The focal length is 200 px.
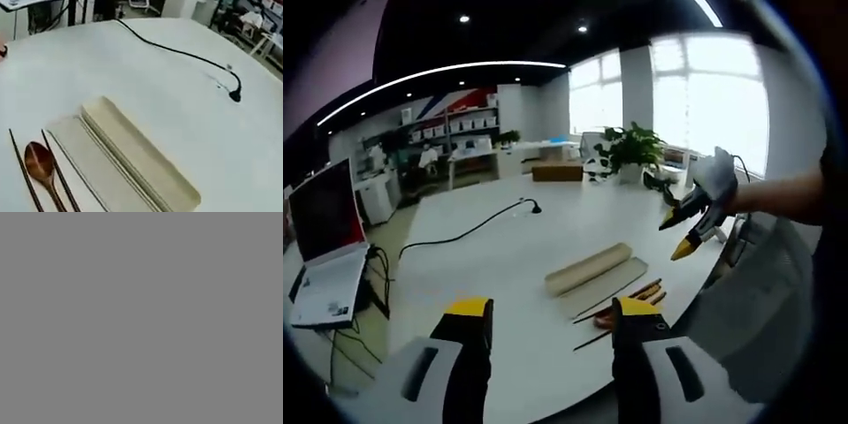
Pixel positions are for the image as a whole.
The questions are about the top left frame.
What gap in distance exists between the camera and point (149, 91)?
43.0 cm

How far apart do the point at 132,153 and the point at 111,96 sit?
0.145 meters

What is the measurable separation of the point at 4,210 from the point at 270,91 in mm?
895

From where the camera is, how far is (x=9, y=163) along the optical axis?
0.749ft

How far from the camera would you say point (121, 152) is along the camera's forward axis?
0.921 ft

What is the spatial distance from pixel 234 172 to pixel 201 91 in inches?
9.10

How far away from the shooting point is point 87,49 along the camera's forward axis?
51.7cm

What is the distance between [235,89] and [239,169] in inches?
12.06

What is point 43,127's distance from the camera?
292mm

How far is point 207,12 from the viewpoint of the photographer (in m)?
3.843

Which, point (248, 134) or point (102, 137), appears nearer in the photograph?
point (102, 137)

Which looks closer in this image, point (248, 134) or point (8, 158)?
point (8, 158)

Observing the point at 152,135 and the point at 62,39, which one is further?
the point at 62,39

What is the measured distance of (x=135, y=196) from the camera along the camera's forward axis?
9.66 inches

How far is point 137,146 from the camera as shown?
297mm

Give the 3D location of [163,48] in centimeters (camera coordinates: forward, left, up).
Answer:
(63.4, -7.9, 19.4)

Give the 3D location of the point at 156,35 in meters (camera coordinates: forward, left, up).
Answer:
(0.722, -0.065, 0.273)

